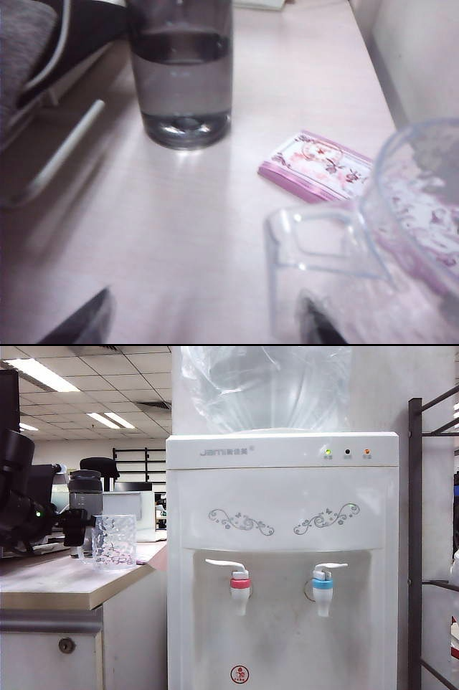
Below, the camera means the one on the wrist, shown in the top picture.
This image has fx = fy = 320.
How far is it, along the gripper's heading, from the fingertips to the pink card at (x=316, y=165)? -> 13.4 cm
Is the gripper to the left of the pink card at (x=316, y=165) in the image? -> yes
